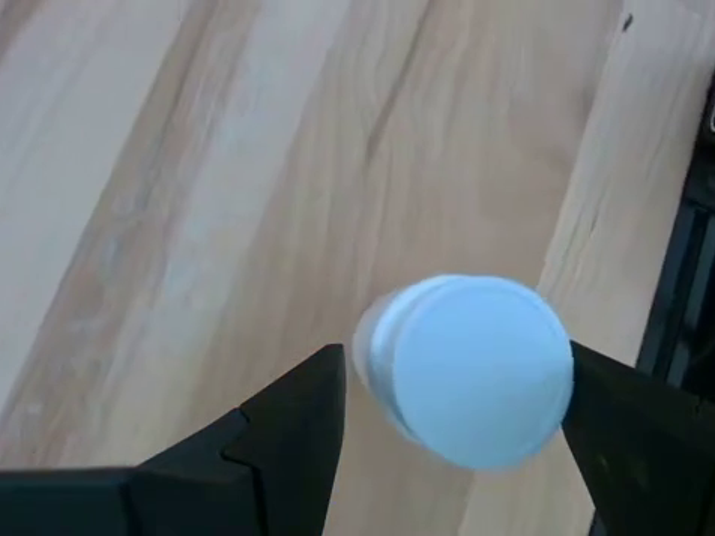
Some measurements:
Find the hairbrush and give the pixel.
Not in the image.
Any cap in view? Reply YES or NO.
YES.
